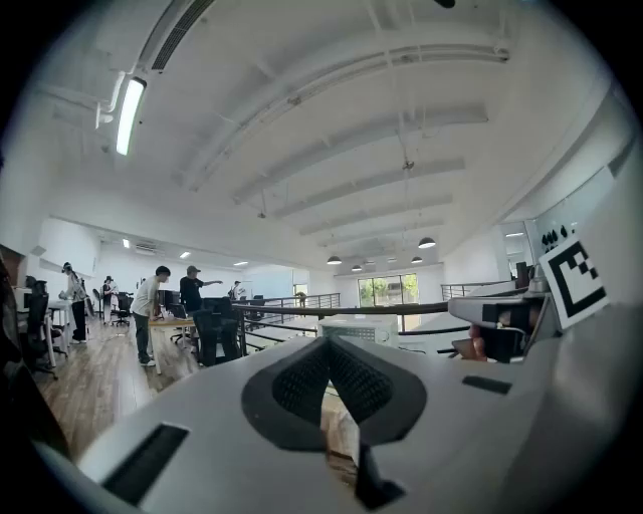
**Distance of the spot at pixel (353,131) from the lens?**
203 cm.

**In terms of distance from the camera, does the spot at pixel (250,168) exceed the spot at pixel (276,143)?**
Yep.

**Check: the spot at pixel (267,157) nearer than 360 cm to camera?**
Yep.

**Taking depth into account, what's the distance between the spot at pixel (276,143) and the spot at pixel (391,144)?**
205 cm.

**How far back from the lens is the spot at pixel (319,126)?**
194 cm.

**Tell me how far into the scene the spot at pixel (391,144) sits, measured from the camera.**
225 cm.

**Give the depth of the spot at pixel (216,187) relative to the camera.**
294 cm.

